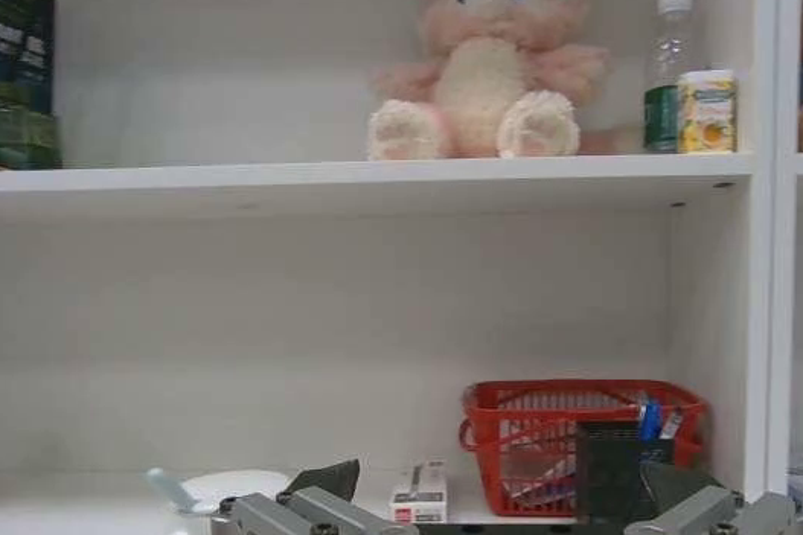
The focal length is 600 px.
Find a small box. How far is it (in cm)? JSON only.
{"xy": [416, 502], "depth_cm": 59.9}
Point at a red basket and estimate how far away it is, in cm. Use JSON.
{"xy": [518, 429], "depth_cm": 58.7}
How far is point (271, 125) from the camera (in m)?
0.743
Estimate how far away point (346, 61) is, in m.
0.732
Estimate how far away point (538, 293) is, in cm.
75.1
